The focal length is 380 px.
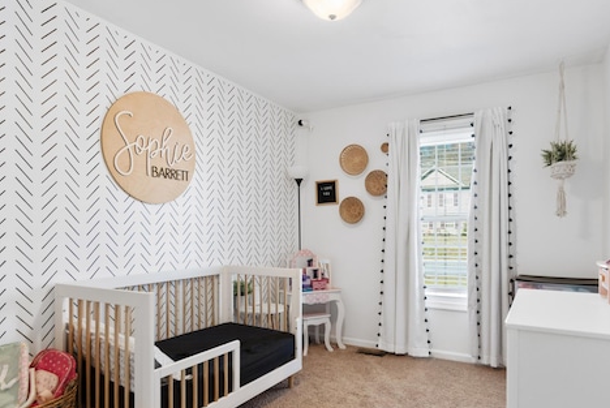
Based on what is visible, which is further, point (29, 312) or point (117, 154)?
point (117, 154)

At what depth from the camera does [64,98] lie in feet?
7.24

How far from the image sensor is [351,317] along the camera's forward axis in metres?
3.75

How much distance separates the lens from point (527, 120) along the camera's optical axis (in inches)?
121

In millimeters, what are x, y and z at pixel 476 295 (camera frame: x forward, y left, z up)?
(3106, -1446, -771)

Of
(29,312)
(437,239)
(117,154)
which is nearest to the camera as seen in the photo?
(29,312)

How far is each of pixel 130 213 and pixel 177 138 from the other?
646 millimetres

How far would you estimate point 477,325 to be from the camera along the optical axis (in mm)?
3075

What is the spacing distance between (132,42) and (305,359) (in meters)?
2.74

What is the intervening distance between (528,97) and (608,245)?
1305 mm

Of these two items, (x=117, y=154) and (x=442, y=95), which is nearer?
(x=117, y=154)

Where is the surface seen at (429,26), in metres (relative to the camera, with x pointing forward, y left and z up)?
(2.37, -0.76, 1.08)

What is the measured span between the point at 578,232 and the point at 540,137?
0.80 m

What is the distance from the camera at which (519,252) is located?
3.02m

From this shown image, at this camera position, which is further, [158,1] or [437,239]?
[437,239]

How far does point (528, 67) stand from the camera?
2.94m

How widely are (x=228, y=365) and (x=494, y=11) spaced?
2.55 m

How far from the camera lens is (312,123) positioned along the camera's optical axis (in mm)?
4121

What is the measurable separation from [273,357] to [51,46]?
86.5 inches

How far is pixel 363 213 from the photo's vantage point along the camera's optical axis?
147 inches

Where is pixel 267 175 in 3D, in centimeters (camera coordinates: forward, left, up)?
(374, 35, 27)

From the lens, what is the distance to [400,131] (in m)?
3.53

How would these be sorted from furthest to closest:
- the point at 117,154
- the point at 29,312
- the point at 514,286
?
1. the point at 514,286
2. the point at 117,154
3. the point at 29,312
